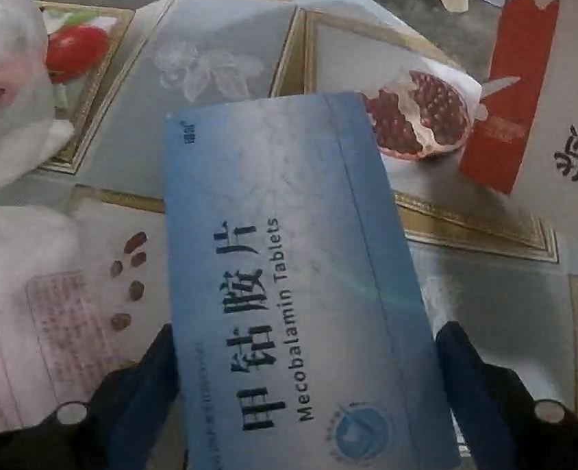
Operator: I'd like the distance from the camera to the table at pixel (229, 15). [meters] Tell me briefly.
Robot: Approximately 0.208 meters.
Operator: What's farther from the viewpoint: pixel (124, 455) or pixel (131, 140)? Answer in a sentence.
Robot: Pixel (131, 140) is more distant.
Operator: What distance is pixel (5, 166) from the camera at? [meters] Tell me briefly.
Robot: 0.152 meters, roughly.
